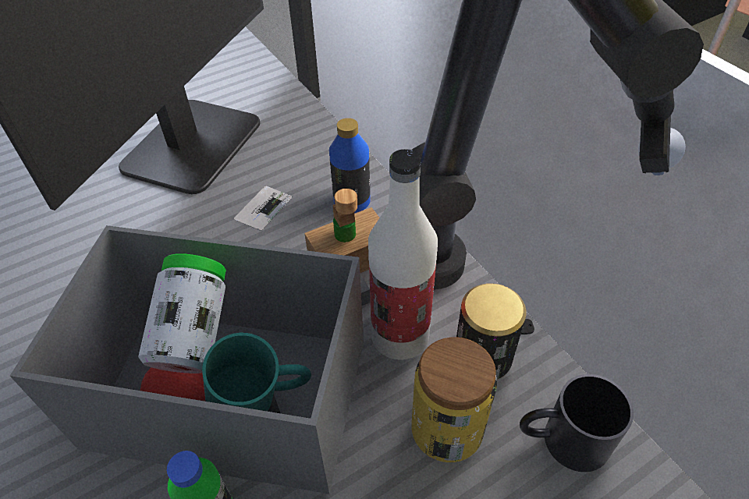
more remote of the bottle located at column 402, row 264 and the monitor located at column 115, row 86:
monitor
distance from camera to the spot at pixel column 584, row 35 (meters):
0.899
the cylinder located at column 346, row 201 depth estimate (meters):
0.794
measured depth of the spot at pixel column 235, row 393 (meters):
0.662
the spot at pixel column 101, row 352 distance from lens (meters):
0.720
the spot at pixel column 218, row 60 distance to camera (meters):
1.252
